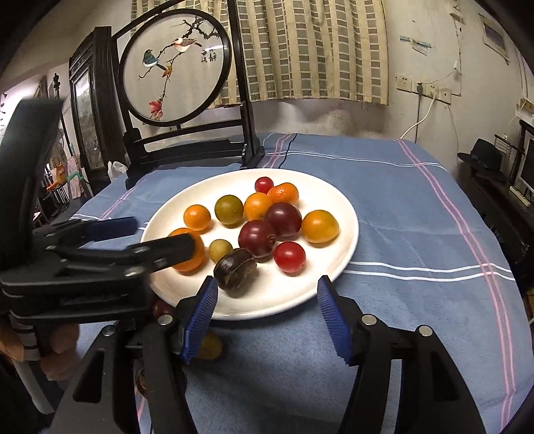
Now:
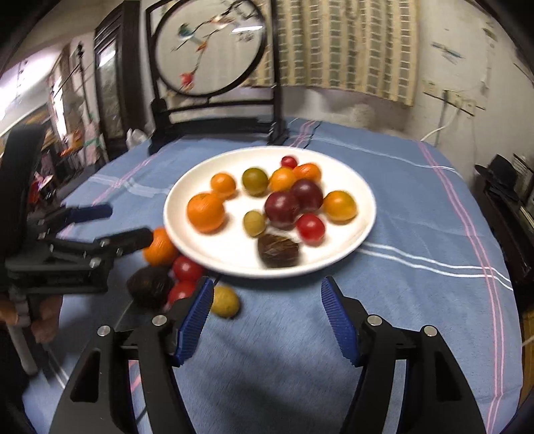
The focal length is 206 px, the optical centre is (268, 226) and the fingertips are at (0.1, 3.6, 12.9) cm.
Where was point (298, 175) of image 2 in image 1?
[273, 198]
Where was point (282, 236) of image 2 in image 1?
[259, 270]
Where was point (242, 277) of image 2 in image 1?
[222, 320]
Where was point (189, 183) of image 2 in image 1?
[164, 219]
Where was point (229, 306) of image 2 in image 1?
[212, 350]
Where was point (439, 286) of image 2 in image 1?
[435, 295]
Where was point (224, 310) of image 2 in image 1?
[206, 355]
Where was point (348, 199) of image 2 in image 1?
[328, 218]
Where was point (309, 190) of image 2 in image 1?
[285, 214]
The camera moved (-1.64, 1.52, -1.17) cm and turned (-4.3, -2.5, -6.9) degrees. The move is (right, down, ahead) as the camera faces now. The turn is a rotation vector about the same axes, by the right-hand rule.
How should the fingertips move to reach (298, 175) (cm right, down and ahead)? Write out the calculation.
In image 1: (273, 198)
Lens distortion: small
With the camera's turn undone = (273, 198) rotated by (4.3, 2.5, 6.9) degrees = (286, 183)
Parallax in x = 286 − 298 = -12 px
Pixels from centre = 286 − 268 = 18 px
Depth = (focal length × move right − pixels from centre × move ahead) / parallax = (206 × (-1.64) − 18 × (-1.17)) / (-12) = (-337.84 − (-21.06)) / (-12) = -316.78 / (-12) = 26.4 cm
Right of the camera ≈ 3.9 cm
Down from the camera ≈ -6.8 cm
Offset = (right, down, depth) − fingertips = (3.9, -6.8, 26.4) − (0.1, 3.6, 12.9) = (3.8, -10.4, 13.5) cm
Between the fingers? no
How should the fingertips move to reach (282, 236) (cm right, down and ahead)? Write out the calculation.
In image 1: (259, 270)
Lens distortion: small
With the camera's turn undone = (259, 270) rotated by (4.3, 2.5, 6.9) degrees = (264, 253)
Parallax in x = 264 − 282 = -18 px
Pixels from centre = 264 − 268 = -4 px
Depth = (focal length × move right − pixels from centre × move ahead) / parallax = (206 × (-1.64) − (-4) × (-1.17)) / (-18) = (-337.84 − 4.68) / (-18) = -342.52 / (-18) = 19.0 cm
Right of the camera = (x − centre x) × depth / focal length = (282 − 268) × 19.0 / 206 = 1.3 cm
Down from the camera = (y − centre y) × depth / focal length = (236 − 226) × 19.0 / 206 = 0.9 cm
Offset = (right, down, depth) − fingertips = (1.3, 0.9, 19.0) − (0.1, 3.6, 12.9) = (1.2, -2.7, 6.1) cm
Between the fingers? no
